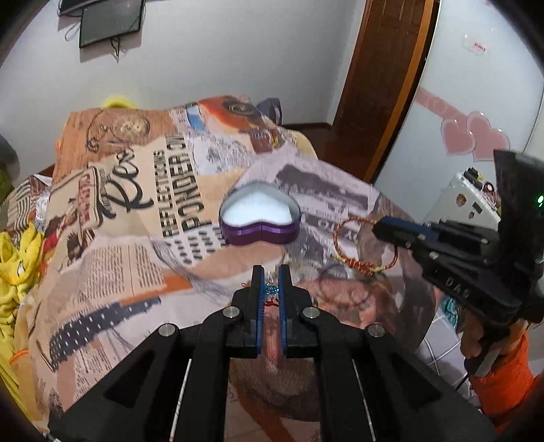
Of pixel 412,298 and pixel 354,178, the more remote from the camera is pixel 354,178.
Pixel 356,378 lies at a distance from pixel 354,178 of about 40.9 centimeters.
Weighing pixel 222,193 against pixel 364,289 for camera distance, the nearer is pixel 364,289.
